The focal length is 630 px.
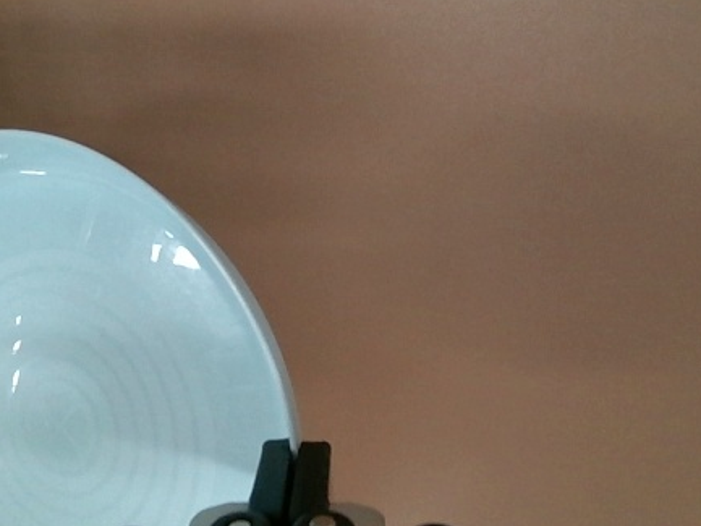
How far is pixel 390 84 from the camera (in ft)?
1.41

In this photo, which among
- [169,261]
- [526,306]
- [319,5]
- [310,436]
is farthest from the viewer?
[310,436]

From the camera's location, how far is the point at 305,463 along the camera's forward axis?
146 millimetres

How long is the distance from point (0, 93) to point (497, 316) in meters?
0.41

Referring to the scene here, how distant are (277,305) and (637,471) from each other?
13.51 inches

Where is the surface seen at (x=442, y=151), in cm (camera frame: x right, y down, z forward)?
(6.6, -8.0, 44.7)

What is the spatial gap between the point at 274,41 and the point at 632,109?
0.25m

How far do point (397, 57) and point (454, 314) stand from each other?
0.20 m

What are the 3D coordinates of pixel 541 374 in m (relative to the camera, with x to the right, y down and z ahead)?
(0.155, 0.091, 0.515)

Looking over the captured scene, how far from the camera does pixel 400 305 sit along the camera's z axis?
0.49 m

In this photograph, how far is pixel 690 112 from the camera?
0.43 m

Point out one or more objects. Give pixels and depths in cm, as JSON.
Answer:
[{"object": "plate", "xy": [41, 373], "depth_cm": 18.4}]

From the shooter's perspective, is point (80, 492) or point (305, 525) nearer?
point (305, 525)

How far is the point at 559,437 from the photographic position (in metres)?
0.54

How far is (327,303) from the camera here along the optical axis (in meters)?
0.50

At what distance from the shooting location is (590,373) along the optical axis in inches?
20.17

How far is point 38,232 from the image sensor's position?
17.2 centimetres

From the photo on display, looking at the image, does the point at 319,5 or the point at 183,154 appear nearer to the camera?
the point at 319,5
